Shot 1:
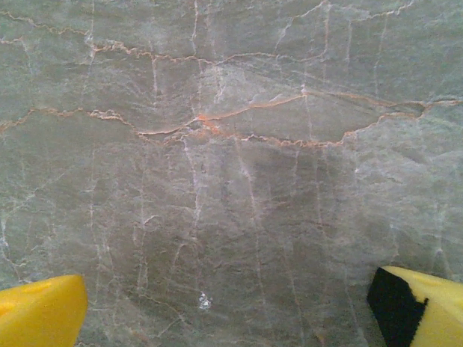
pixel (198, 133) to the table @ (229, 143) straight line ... 0.012 m
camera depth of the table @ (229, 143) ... 0.105 m
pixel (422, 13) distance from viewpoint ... 0.093 m
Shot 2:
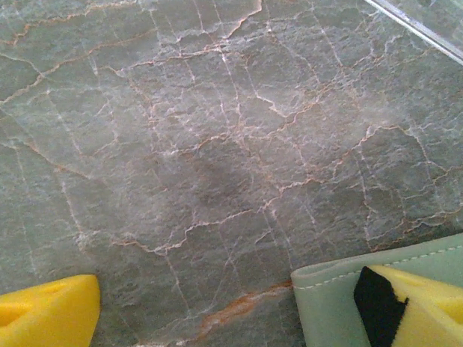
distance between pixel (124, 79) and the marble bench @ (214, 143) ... 0.036 m
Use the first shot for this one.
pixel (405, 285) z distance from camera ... 0.078 m
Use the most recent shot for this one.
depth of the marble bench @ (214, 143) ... 0.099 m
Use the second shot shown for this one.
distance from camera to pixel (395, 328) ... 0.075 m
